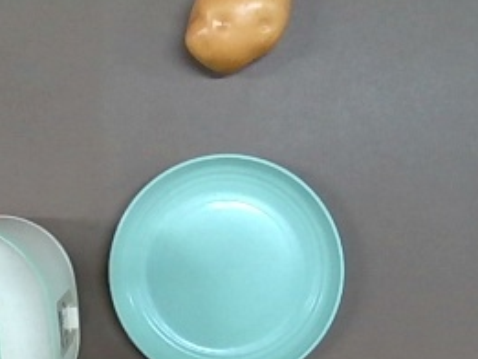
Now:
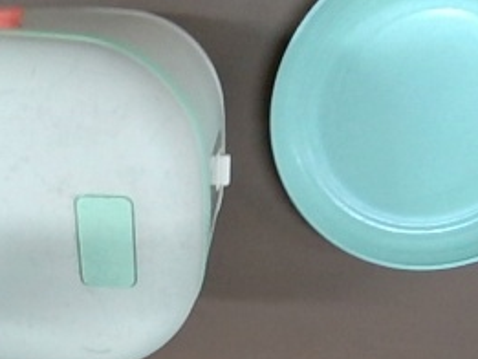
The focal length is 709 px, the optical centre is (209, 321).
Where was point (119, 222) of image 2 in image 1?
out of view
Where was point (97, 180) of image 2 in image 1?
out of view
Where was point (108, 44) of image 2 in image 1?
out of view
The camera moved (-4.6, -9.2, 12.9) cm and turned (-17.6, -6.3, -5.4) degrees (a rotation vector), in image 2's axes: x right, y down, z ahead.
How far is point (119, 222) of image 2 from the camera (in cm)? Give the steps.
Match in image 1: out of view, so can't triangulate
Depth by eye: about 30.9 cm
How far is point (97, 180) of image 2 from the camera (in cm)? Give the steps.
Match in image 1: out of view, so can't triangulate
Depth by eye: about 30.1 cm
